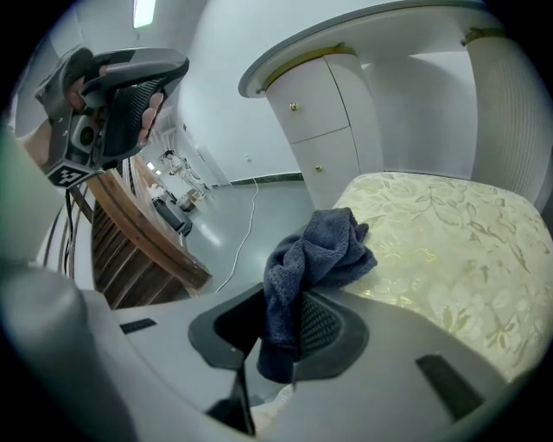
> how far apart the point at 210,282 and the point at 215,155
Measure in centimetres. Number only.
237.1
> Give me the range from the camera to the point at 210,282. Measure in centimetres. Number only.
80.0
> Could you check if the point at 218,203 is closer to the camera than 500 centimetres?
Yes.
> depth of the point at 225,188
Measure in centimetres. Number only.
279.6
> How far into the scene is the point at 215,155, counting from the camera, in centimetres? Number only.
226.0
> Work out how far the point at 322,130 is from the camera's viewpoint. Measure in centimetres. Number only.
35.8
